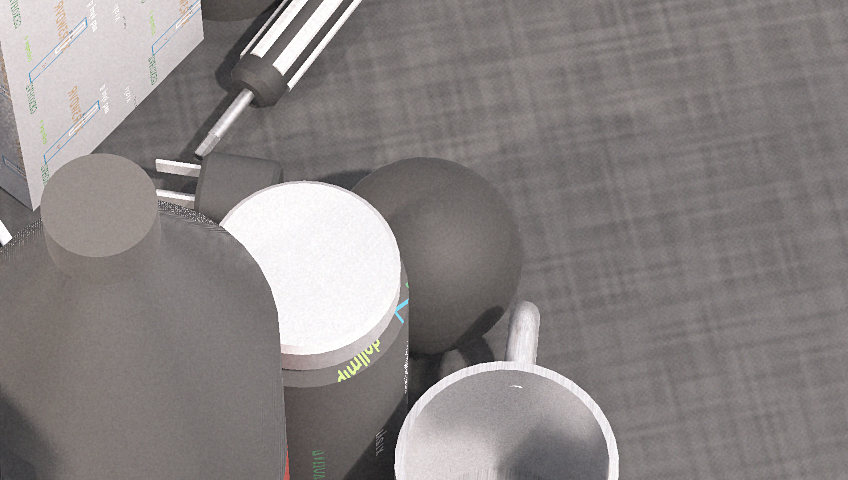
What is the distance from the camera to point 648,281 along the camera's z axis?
1237 millimetres

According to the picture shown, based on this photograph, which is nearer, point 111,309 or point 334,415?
point 111,309

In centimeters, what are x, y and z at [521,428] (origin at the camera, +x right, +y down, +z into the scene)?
(3.2, 6.3, 116.9)

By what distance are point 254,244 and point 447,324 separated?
11.8cm

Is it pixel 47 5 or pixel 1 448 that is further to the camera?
pixel 47 5

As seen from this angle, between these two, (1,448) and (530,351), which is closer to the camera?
(1,448)

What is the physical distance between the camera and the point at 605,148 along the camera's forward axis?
1.262 metres

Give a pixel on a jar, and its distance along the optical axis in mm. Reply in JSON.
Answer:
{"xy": [333, 325], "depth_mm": 1070}

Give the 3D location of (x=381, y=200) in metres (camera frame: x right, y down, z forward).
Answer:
(-0.014, -0.013, 1.179)

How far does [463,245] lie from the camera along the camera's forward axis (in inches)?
46.15

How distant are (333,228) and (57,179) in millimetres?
195

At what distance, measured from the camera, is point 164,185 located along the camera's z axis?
1253 millimetres

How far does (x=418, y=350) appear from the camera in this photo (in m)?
1.194

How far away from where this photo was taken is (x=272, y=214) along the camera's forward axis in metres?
1.087

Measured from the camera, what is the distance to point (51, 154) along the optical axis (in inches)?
48.43

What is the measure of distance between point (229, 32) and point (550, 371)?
22.3 cm

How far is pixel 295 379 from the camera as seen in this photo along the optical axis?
108.1 centimetres

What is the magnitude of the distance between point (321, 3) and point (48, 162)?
0.379 feet
